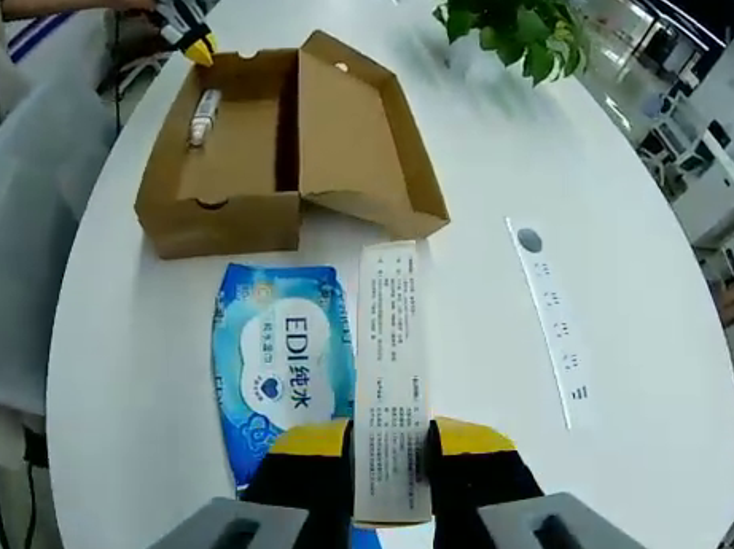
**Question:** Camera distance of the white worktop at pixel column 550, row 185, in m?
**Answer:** 0.505 m.

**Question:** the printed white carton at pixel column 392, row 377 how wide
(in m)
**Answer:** 0.026 m.

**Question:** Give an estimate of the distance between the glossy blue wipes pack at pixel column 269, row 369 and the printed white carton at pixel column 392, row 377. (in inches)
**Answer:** 6.2 in.

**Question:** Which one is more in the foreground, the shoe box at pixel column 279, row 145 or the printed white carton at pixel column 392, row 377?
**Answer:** The printed white carton.

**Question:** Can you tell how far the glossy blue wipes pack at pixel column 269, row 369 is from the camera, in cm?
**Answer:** 24.1 cm.

